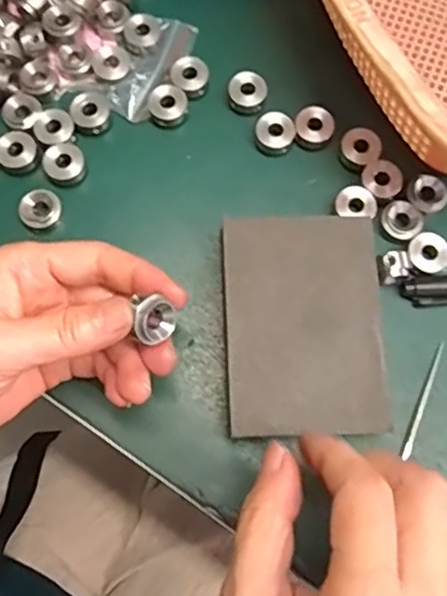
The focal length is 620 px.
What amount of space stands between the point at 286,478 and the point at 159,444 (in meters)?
0.081

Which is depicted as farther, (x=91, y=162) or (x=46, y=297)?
(x=91, y=162)

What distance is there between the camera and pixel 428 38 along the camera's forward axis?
12.64 inches

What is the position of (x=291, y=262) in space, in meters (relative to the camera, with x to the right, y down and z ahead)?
(0.031, -0.016, 0.277)

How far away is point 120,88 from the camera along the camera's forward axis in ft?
1.021

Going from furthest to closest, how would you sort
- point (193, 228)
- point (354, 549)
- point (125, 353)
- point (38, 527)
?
point (38, 527) → point (193, 228) → point (125, 353) → point (354, 549)

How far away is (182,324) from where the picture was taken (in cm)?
29.2

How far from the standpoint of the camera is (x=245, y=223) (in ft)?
0.917

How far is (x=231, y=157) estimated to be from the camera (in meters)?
0.314

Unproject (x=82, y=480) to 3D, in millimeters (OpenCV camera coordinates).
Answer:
(-112, 142, 497)

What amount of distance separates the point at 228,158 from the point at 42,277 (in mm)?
121

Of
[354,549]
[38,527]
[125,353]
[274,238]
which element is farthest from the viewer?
[38,527]

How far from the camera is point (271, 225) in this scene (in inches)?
11.03

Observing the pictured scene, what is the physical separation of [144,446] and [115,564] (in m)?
0.232

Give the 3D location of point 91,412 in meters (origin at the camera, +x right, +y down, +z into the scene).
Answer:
(-0.060, 0.051, 0.283)

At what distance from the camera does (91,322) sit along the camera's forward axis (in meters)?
0.229

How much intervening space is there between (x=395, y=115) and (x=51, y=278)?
0.178m

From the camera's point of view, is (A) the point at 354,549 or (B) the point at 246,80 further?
(B) the point at 246,80

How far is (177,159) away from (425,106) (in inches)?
5.07

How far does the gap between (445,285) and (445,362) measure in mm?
36

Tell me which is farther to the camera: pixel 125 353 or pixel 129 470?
pixel 129 470

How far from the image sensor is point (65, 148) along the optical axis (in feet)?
0.983

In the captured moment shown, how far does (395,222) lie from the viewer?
299 mm
